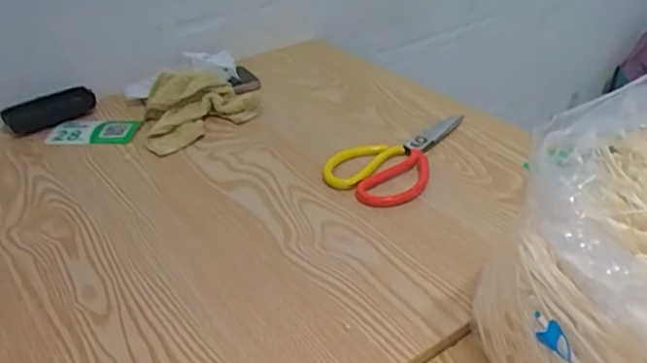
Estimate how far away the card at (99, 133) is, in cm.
72.5
